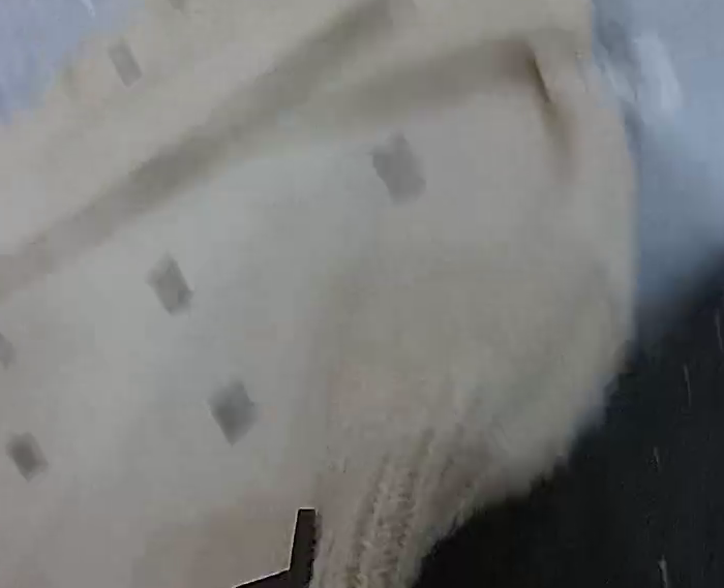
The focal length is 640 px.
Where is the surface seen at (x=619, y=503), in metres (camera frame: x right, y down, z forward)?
(0.093, 0.073, 0.207)

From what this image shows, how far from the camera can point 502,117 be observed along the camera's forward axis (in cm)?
27.0

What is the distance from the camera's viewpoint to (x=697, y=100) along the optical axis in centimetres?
25.5

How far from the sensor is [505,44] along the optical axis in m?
0.284

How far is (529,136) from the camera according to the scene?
26.1 centimetres

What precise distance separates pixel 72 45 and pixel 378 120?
47.8 centimetres

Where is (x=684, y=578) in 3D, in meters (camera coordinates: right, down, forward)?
(0.113, 0.095, 0.184)

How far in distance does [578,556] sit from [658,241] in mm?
130

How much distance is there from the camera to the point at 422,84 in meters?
0.291

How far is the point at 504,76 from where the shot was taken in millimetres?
278

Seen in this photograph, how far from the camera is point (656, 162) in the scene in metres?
0.256

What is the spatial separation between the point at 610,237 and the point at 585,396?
6.4cm

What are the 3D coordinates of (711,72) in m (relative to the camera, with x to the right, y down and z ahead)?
(0.162, -0.108, 0.254)

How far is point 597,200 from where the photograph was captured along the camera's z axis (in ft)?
0.796

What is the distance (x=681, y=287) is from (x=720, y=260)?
0.82 inches

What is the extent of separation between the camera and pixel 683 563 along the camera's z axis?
18.7 centimetres
